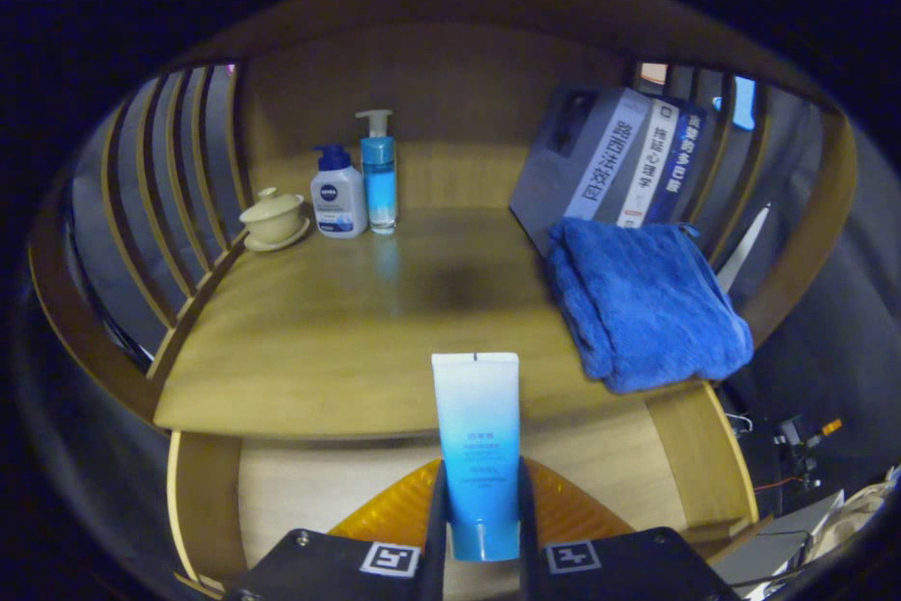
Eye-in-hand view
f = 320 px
How wide do my fingers need to spread to hold the tube seen at (477, 449)? Answer in m. Answer: 0.033
Where along the depth axis is the countertop seen at (363, 314), counting from the camera? Answer in m. Answer: 0.260
Depth to the open drawer seen at (295, 478), please. Answer in m. Answer: 0.258
